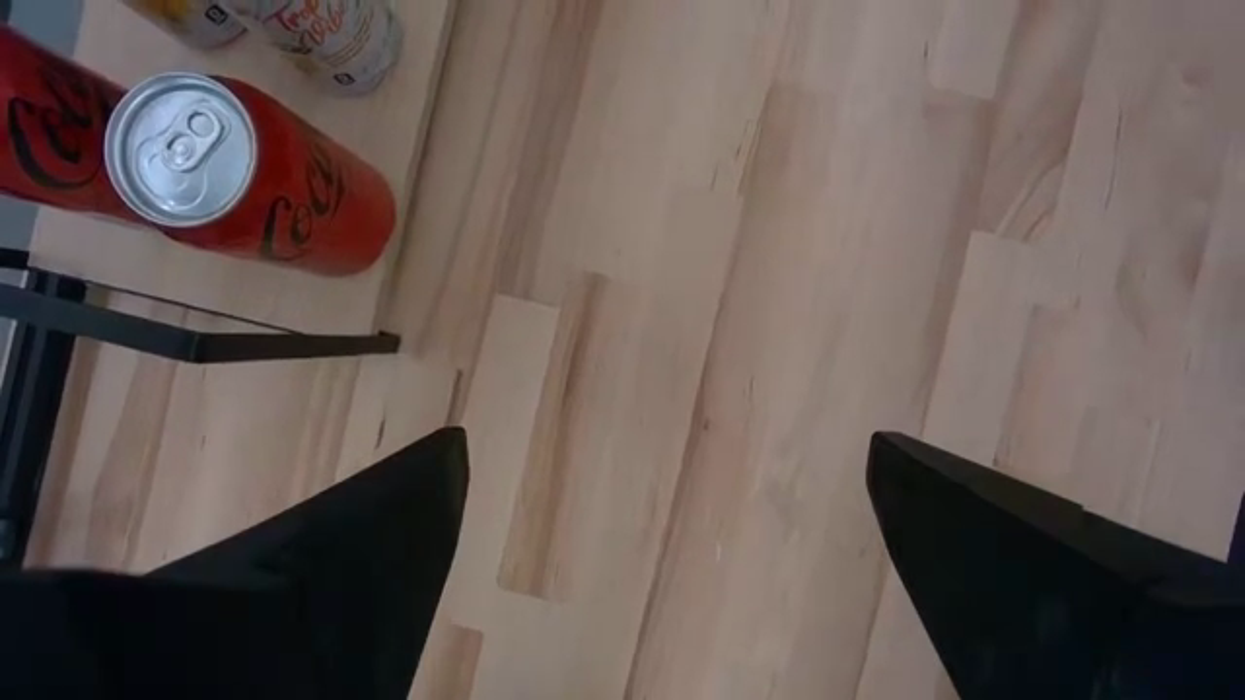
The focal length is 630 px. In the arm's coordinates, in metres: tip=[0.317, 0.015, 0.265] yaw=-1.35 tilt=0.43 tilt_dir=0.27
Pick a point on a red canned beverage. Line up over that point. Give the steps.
Red canned beverage: at (59, 98)
Spot straight below the gripper: (656, 422)
Error right in the picture: about -0.235 m
Error up in the picture: about 0.131 m
Picture right, in the arm's axes = (cos(yaw), sin(yaw)) = (cos(-1.35), sin(-1.35)) = (0.219, -0.976)
Picture up, in the arm's axes = (-sin(yaw), cos(yaw)) = (0.976, 0.219)
Move = error right * picture right + error up * picture up = -0.235 * (0.219, -0.976) + 0.131 * (0.976, 0.219) = (0.076, 0.258) m
Goal = tip + move = (0.317, 0.015) + (0.076, 0.258) = (0.393, 0.273) m
Length of the move = sqrt(0.076^2 + 0.258^2) = 0.269 m
Already lined up (within 0.02 m)? 0.269 >= 0.02, so no
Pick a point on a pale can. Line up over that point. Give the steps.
Pale can: at (339, 35)
Spot straight below the gripper: (656, 422)
Error right in the picture: about -0.146 m
Error up in the picture: about 0.180 m
Picture right, in the arm's axes = (cos(yaw), sin(yaw)) = (cos(-1.35), sin(-1.35)) = (0.219, -0.976)
Picture up, in the arm's axes = (-sin(yaw), cos(yaw)) = (0.976, 0.219)
Move = error right * picture right + error up * picture up = -0.146 * (0.219, -0.976) + 0.180 * (0.976, 0.219) = (0.144, 0.182) m
Goal = tip + move = (0.317, 0.015) + (0.144, 0.182) = (0.461, 0.197) m
Length of the move = sqrt(0.144^2 + 0.182^2) = 0.232 m
Already lined up (within 0.02 m)? 0.232 >= 0.02, so no
